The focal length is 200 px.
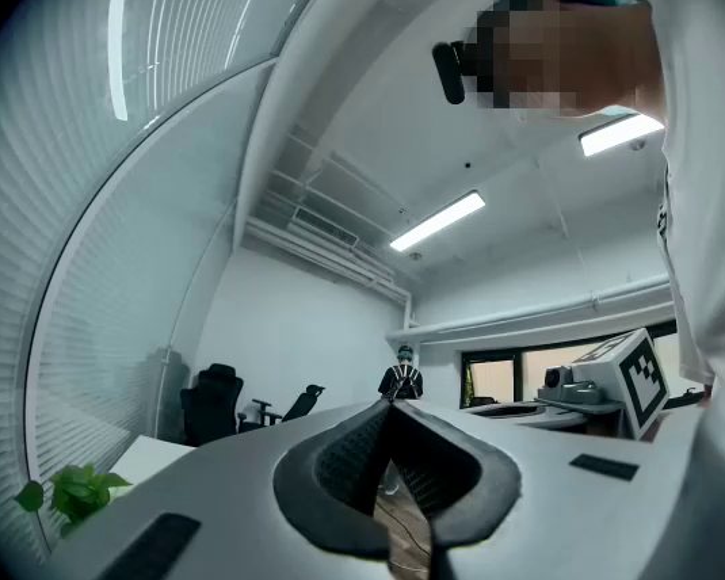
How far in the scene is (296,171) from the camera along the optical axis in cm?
216.0

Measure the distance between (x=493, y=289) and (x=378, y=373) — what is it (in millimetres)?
2171

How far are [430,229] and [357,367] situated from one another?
7.170 feet

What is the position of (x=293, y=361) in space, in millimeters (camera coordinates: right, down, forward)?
(-890, 892, 2467)

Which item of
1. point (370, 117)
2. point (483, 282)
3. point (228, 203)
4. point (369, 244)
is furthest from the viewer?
point (369, 244)

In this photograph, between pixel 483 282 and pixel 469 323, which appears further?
pixel 483 282

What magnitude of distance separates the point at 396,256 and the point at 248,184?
7.607 ft

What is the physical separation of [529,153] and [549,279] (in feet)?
4.841

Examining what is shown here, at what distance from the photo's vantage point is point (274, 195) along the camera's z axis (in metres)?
2.255

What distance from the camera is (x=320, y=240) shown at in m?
2.457

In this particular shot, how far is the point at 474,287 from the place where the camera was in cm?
264.3

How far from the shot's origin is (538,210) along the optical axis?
5.941 ft

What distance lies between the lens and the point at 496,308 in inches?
90.33

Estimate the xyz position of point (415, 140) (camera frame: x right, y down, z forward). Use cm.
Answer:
(44.9, -139.2, 160.1)

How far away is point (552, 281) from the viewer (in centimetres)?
181.1

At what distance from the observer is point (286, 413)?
2038mm

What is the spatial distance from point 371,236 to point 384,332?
1592 millimetres

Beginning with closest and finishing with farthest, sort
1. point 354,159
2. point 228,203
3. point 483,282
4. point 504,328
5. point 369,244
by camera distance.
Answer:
point 228,203, point 354,159, point 504,328, point 483,282, point 369,244

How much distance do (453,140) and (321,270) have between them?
2.319m

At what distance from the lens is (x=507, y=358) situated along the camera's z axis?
2239mm

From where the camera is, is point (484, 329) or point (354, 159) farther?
point (484, 329)

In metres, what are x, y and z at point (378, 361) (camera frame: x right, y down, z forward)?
(0.250, 1.158, 3.176)

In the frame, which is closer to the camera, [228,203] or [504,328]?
[228,203]
